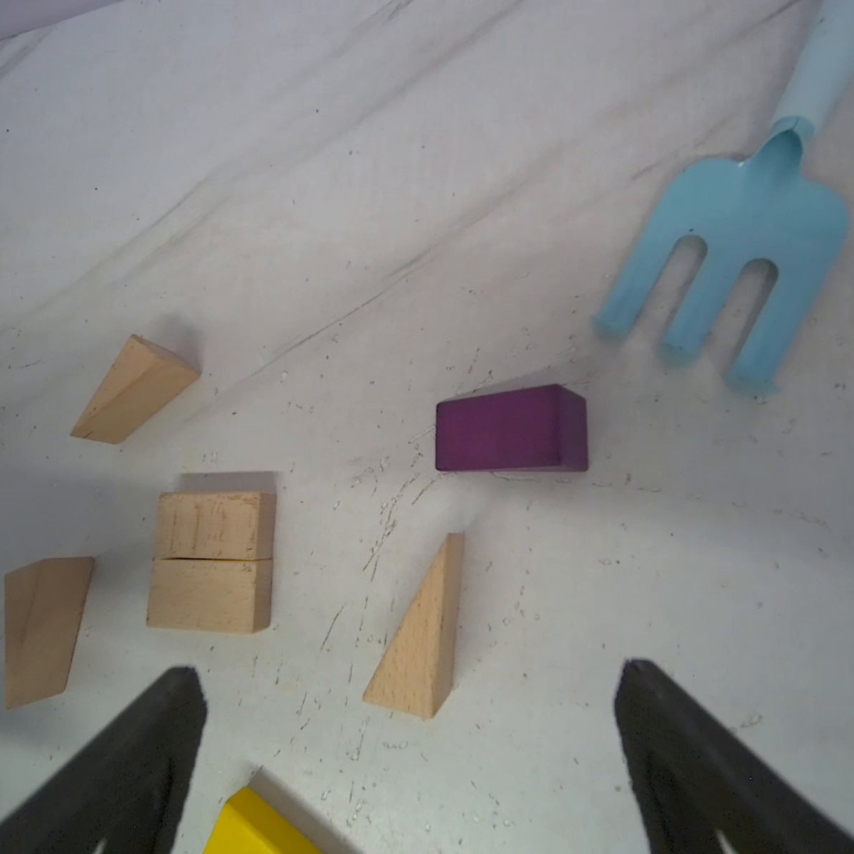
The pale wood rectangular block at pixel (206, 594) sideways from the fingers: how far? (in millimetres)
94 to the left
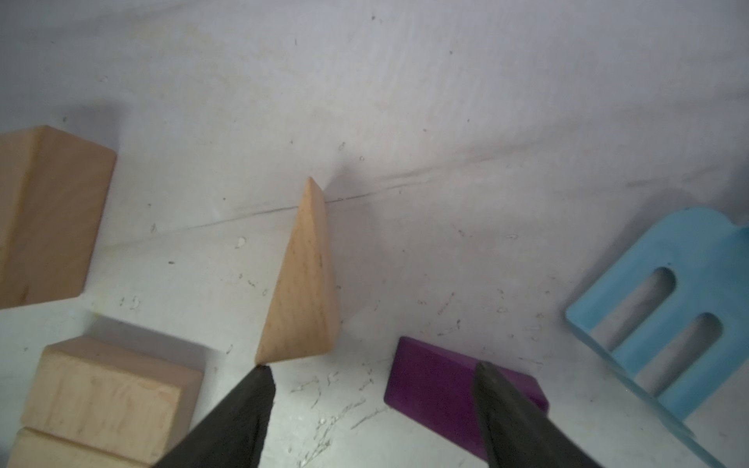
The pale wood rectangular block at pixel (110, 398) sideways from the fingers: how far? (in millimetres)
104 to the left
